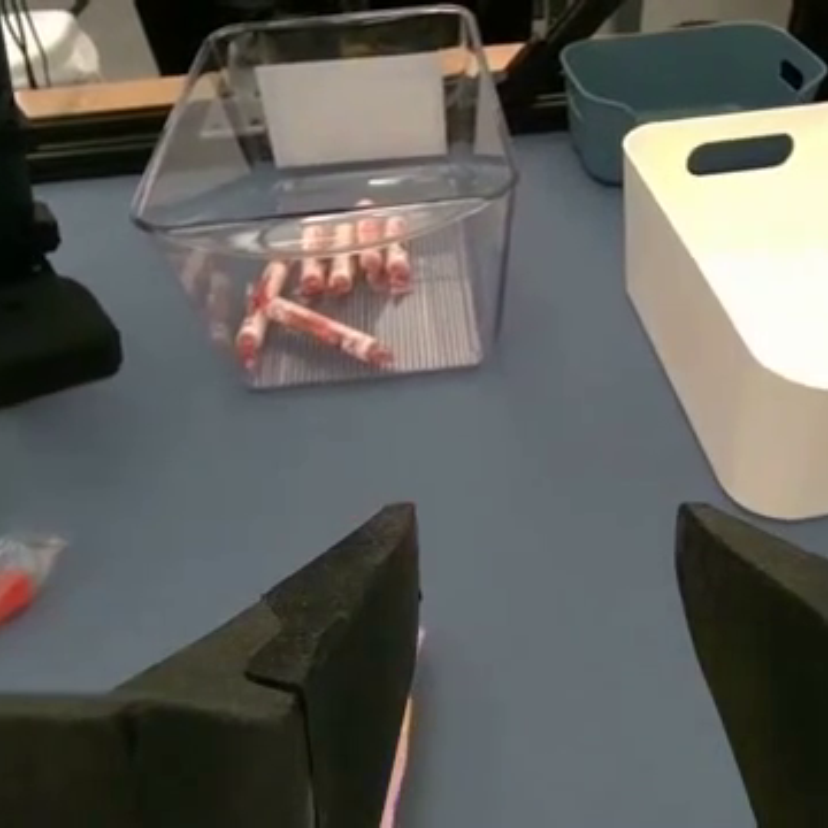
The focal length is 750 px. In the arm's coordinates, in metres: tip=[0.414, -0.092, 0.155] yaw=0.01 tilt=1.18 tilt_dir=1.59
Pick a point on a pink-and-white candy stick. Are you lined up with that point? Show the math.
Pink-and-white candy stick: pixel (313, 233)
Where the gripper would land, going straight down: below the image
Offset right in the image ≈ -0.078 m
Offset up in the image ≈ 0.200 m
Image right, in the arm's axes = (cos(yaw), sin(yaw)) = (cos(0.01), sin(0.01)) = (1.000, 0.010)
Image up, in the arm's axes = (-sin(yaw), cos(yaw)) = (-0.010, 1.000)
Move = offset right · image right + offset up · image up = -0.078 · (1.000, 0.010) + 0.200 · (-0.010, 1.000) = (-0.080, 0.199) m
New position = tip + move = (0.414, -0.092) + (-0.080, 0.199) = (0.334, 0.107) m
Length of the move = √((-0.080)² + 0.199²) = 0.214 m
Lined up (within 0.02 m)? 0.214 ≥ 0.02, so no
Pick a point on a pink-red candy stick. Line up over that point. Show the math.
Pink-red candy stick: pixel (293, 313)
Where the gripper would land, going straight down: below the image
Offset right in the image ≈ -0.097 m
Offset up in the image ≈ 0.209 m
Image right, in the arm's axes = (cos(yaw), sin(yaw)) = (cos(0.01), sin(0.01)) = (1.000, 0.010)
Image up, in the arm's axes = (-sin(yaw), cos(yaw)) = (-0.010, 1.000)
Move = offset right · image right + offset up · image up = -0.097 · (1.000, 0.010) + 0.209 · (-0.010, 1.000) = (-0.099, 0.208) m
New position = tip + move = (0.414, -0.092) + (-0.099, 0.208) = (0.315, 0.116) m
Length of the move = √((-0.099)² + 0.208²) = 0.230 m
Lined up before the move (within 0.02 m)? 0.230 ≥ 0.02, so no
